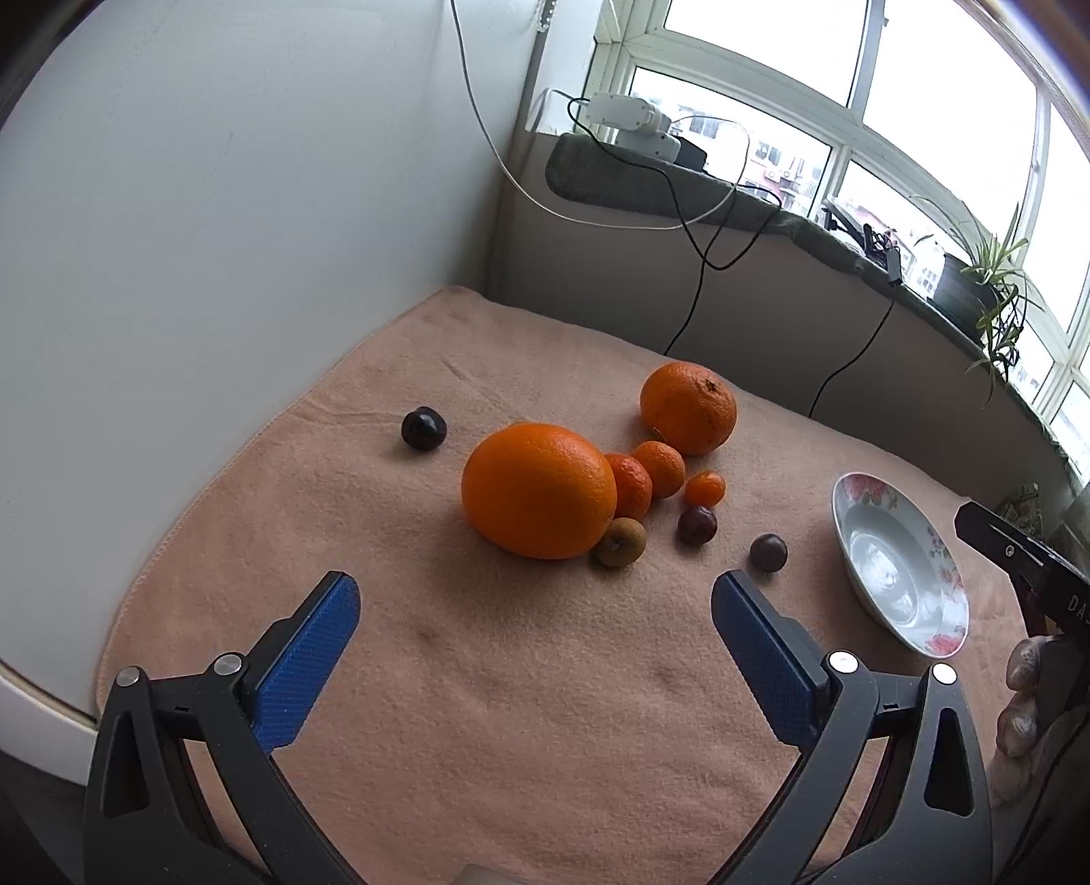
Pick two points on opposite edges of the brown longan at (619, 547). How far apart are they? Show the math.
Actual span ≈ 2.9 cm
Edge pixels: (606, 568), (637, 521)
Span in pixels = √((637 − 606)² + (568 − 521)²) = 56 px
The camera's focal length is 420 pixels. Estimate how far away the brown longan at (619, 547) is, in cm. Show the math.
Distance = focal length × actual span / span in pixels = 420 × 2.9 / 56 = 21.8 cm
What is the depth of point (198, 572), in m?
0.147
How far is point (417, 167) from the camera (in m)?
0.265
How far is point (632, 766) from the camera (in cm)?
13.3
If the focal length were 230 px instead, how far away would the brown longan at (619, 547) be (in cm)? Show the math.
Distance = focal length × actual span / span in pixels = 230 × 2.9 / 56 = 11.9 cm
